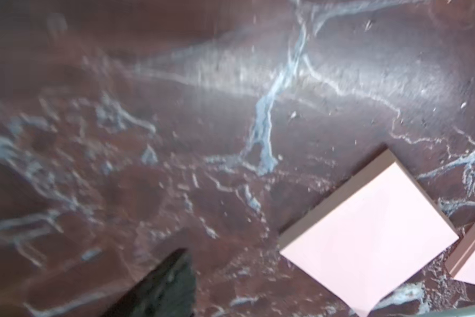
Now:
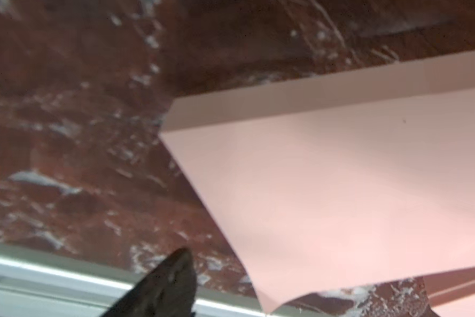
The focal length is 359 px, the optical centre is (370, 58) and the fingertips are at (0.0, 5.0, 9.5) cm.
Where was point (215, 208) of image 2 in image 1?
[313, 273]
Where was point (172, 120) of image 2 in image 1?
[280, 245]
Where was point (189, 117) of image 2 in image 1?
[284, 241]
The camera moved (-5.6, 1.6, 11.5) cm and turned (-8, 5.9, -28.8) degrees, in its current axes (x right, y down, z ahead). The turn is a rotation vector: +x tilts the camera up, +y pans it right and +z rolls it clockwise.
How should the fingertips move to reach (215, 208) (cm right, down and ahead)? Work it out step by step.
Match in image 1: (313, 273)
Lens distortion: small, but non-square pixels can throw off triangulation
Depth by eye ≈ 8.8 cm
Right of the camera ≈ -3.8 cm
Down from the camera ≈ 3.4 cm
Offset = (right, down, depth) - fingertips = (-3.8, 3.4, 8.8) - (0.0, 5.0, 9.5) = (-3.8, -1.6, -0.7) cm
Is that point where the fingertips would close? maybe
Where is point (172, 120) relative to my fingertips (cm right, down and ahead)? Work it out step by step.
Match in image 1: (280, 245)
Lens distortion: small
Without the rotation = (280, 245) rotated by (8, -5.9, 28.8) degrees = (179, 120)
Parallax in x = 179 - 172 = 7 px, too small to triangulate
Depth by eye ≈ 7.6 cm
Right of the camera = (x - centre x) × depth / focal length = (172 - 370) × 7.6 / 359 = -4.2 cm
Down from the camera = (y - centre y) × depth / focal length = (120 - 58) × 7.6 / 359 = 1.3 cm
Offset = (right, down, depth) - fingertips = (-4.2, 1.3, 7.6) - (0.0, 5.0, 9.5) = (-4.2, -3.7, -1.9) cm
Is that point where the fingertips would close? no
